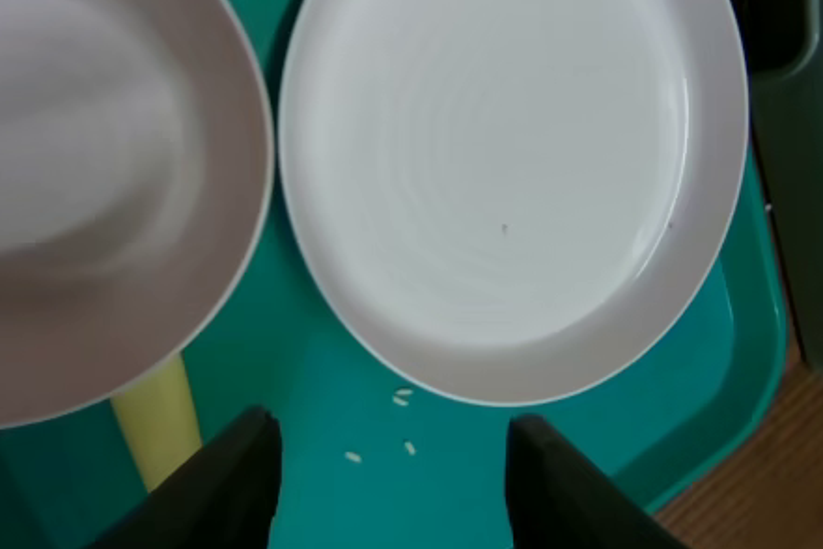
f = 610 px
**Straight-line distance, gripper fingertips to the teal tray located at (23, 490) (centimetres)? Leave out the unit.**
14.0

